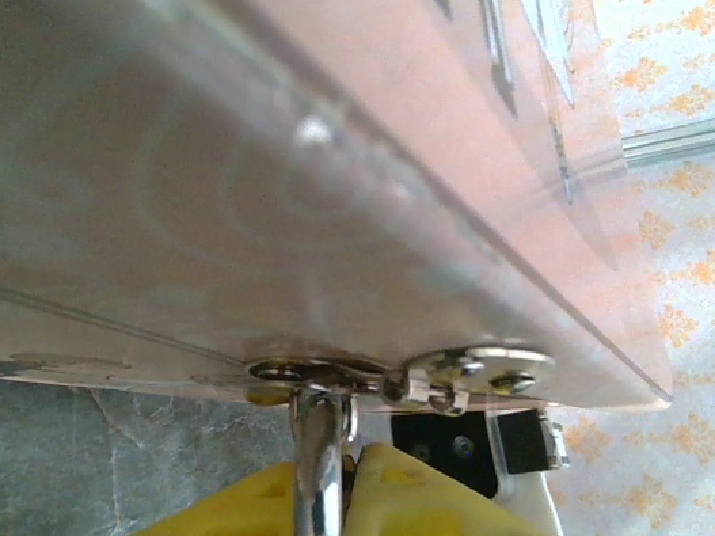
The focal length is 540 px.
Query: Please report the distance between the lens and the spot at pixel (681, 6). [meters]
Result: around 0.612 meters
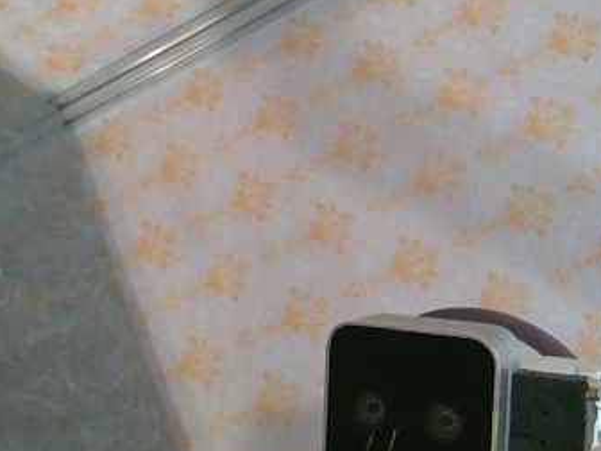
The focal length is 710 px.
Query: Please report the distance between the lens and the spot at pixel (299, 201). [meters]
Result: around 0.766 meters
